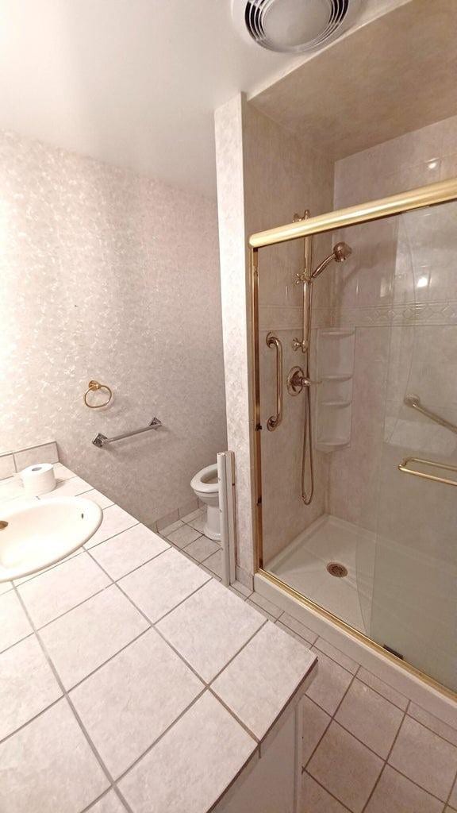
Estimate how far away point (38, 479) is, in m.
1.23
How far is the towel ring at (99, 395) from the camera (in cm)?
168.1
